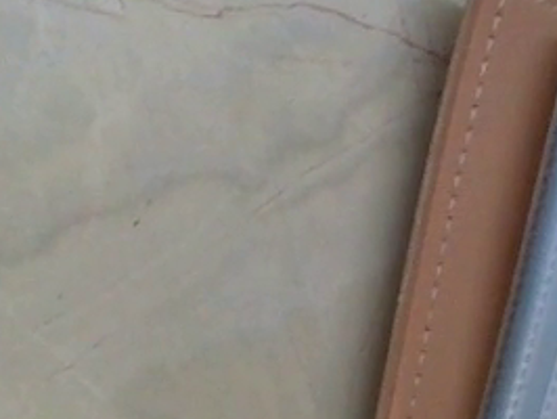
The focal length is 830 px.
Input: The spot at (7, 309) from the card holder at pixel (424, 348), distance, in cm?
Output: around 5.1 centimeters
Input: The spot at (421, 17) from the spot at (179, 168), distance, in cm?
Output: around 3.9 centimeters
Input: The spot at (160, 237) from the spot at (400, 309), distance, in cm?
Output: around 3.2 centimeters
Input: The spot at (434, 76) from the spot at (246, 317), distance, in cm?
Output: around 4.1 centimeters
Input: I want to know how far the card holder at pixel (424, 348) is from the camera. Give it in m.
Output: around 0.106 meters
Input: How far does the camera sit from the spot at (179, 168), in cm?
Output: around 9.9 centimeters
